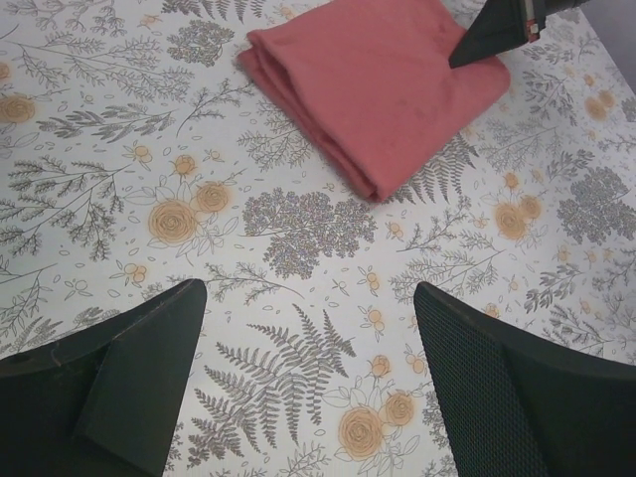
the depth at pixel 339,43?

Roughly 43.3 cm

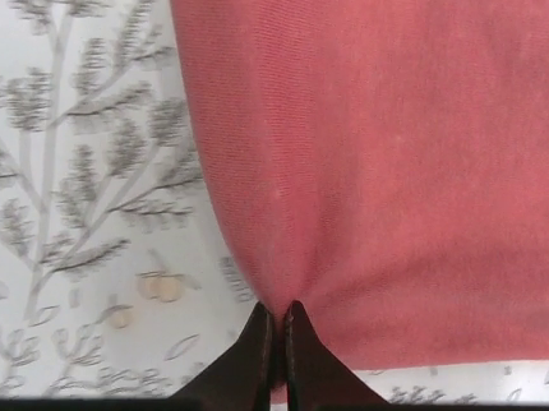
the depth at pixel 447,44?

Roughly 13.9 cm

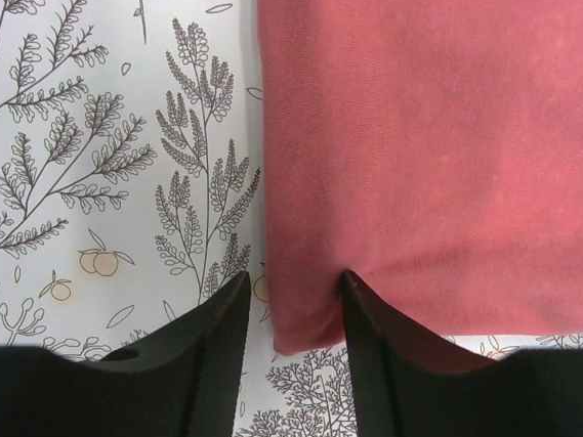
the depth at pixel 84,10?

Roughly 12.7 cm

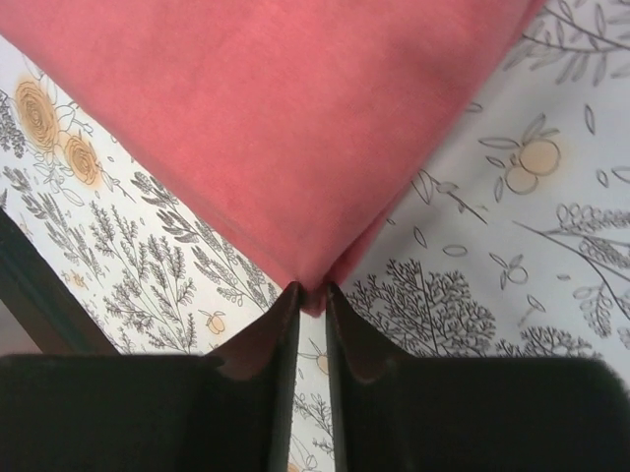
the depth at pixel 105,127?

Roughly 16.9 cm

